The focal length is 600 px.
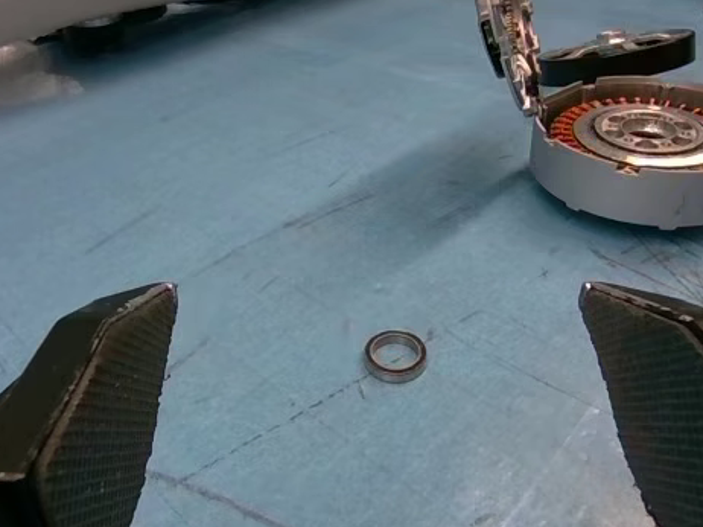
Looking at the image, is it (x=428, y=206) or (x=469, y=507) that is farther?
(x=428, y=206)

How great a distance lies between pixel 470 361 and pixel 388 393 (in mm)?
29

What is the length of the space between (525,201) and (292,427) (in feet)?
0.492

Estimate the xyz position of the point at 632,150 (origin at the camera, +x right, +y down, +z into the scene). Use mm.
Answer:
(111, -45, 240)

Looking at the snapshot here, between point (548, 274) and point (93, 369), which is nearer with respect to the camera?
point (93, 369)

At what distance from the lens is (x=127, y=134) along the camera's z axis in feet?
1.148

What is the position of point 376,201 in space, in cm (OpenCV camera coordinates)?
(1.1, -2.8, 27.2)

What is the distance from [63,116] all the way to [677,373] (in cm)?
39.8

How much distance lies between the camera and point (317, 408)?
0.179 m

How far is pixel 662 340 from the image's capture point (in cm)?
8.2

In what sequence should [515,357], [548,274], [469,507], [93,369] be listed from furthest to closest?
1. [548,274]
2. [515,357]
3. [469,507]
4. [93,369]

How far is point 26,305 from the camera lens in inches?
8.96

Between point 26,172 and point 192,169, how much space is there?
9.7cm

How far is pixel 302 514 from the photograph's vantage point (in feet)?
0.500

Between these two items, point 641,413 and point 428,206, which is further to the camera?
point 428,206

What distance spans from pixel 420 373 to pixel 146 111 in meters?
0.276

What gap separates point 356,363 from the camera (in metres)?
0.193

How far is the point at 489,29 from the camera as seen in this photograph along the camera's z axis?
0.213 metres

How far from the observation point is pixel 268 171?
0.301 meters

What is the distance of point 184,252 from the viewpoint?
0.250 metres

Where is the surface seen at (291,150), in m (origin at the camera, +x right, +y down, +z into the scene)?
(-0.033, -0.061, 0.320)

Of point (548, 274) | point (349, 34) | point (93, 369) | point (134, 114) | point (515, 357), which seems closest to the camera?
point (93, 369)

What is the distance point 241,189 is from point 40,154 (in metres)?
0.139
